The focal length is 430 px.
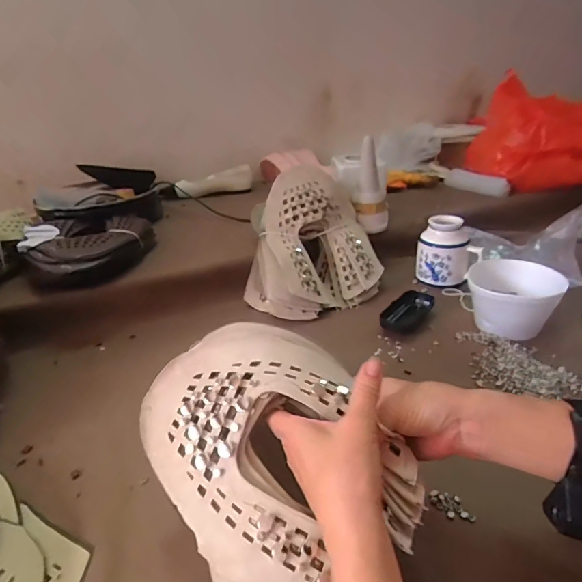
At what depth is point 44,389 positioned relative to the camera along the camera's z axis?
586mm

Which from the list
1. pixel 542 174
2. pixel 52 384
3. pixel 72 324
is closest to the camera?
pixel 52 384

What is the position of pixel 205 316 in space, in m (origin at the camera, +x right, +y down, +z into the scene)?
(-0.141, 0.043, 0.711)

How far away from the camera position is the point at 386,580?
0.25 meters

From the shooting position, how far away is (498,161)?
39.25 inches

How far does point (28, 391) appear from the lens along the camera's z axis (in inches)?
22.83

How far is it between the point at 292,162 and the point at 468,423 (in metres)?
0.95

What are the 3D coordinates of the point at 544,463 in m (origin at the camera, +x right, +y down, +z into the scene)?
(0.193, 0.131, 0.326)

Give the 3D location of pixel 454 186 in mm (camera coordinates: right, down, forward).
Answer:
(414, -265, 1085)

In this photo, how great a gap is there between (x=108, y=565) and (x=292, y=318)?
1.380 ft

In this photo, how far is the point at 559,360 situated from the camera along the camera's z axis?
1.850 ft

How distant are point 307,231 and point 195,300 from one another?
233mm

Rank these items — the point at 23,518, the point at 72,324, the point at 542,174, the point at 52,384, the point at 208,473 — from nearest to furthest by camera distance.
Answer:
the point at 208,473 < the point at 23,518 < the point at 52,384 < the point at 72,324 < the point at 542,174

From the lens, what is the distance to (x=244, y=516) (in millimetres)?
317

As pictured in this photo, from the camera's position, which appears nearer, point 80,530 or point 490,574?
point 490,574

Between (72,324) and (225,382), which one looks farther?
(72,324)

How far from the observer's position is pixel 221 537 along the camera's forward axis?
314 mm

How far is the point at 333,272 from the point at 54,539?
1.782 ft

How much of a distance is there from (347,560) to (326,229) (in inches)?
22.99

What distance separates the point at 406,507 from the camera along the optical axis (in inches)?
12.63

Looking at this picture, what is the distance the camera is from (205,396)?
0.37m

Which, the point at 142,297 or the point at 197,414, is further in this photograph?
the point at 142,297

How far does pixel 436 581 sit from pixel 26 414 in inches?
19.69
